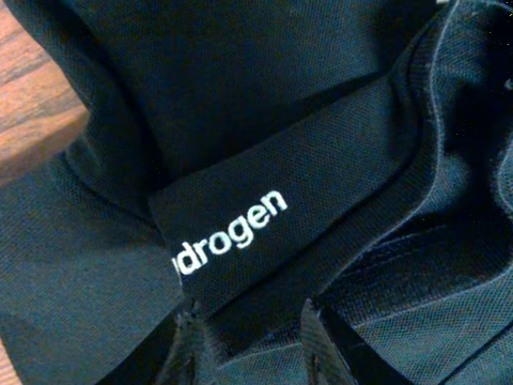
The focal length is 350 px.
Question: how much further forward from the jaw tips to the fabric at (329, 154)
Answer: 2.3 centimetres

Question: Whether the fabric is to the gripper's right.
Answer: yes

Question: Looking through the wrist camera, do I go up or down to face the fabric head-on?
Answer: up

